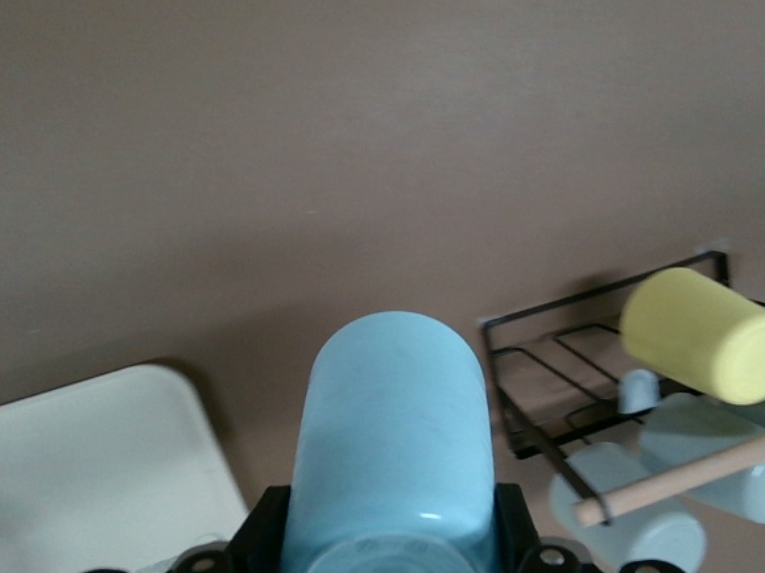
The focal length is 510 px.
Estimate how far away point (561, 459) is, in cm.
32.3
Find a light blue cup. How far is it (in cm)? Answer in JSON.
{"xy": [391, 535], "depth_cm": 11.2}
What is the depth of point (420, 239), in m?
0.40
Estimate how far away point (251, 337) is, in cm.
38.9
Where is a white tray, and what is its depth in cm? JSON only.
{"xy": [115, 478], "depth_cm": 39.1}
